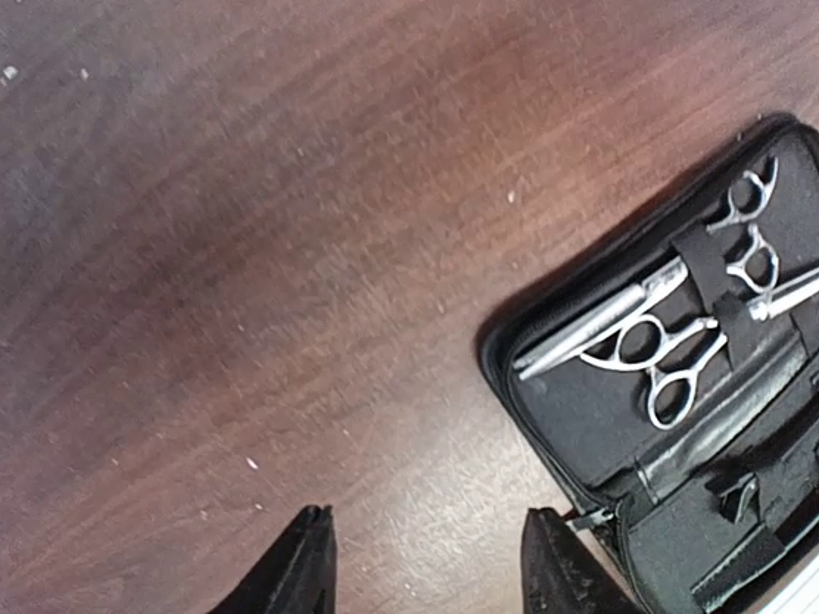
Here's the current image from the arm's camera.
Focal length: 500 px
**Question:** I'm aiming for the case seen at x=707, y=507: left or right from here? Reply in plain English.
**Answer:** Right, as far as I can tell.

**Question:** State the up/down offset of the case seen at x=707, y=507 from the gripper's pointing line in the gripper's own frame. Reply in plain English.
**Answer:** Approximately 10.1 centimetres down.

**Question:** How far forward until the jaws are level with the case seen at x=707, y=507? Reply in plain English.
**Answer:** That'd be 7.4 centimetres.

